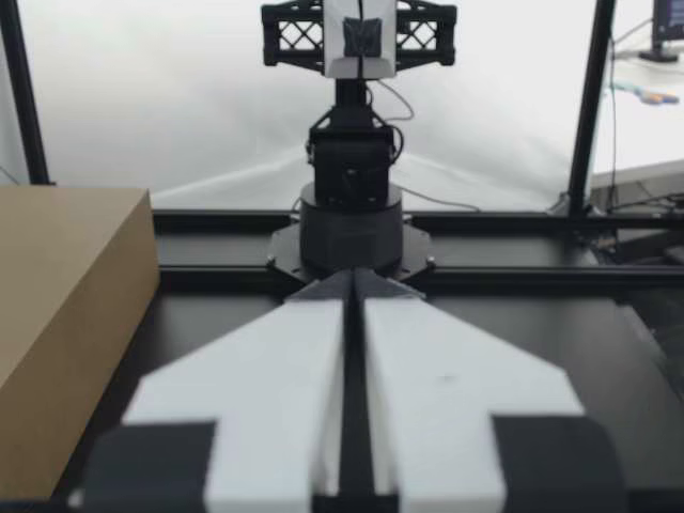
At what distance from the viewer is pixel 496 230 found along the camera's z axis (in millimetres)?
924

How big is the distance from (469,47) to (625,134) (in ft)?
1.573

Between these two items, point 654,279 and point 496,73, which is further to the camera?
point 496,73

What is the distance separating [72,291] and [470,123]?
64.4 cm

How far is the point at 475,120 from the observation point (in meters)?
0.999

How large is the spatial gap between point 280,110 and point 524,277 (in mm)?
476

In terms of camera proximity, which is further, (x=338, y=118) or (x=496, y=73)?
(x=496, y=73)

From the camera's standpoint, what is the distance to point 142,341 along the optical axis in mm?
690

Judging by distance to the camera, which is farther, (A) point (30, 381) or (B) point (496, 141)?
(B) point (496, 141)

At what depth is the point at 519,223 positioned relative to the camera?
925 millimetres

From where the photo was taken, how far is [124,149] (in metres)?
0.959

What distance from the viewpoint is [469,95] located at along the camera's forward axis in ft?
3.223

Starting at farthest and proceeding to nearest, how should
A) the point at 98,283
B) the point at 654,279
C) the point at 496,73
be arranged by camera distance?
the point at 496,73 > the point at 654,279 > the point at 98,283

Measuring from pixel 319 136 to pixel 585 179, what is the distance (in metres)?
0.409

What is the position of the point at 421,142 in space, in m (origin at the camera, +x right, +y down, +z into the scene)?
(0.089, -0.170, 1.046)

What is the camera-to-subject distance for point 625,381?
638 mm

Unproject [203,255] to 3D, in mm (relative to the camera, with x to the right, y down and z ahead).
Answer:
(-200, 4, 856)

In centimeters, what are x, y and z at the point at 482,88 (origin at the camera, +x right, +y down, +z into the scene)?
(17.0, -23.5, 97.0)

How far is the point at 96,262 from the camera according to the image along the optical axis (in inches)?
23.28

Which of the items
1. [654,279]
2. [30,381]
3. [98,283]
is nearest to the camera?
[30,381]

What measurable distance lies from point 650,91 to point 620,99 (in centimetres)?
11.7

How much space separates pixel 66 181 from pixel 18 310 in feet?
1.558

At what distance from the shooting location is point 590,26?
0.879 metres
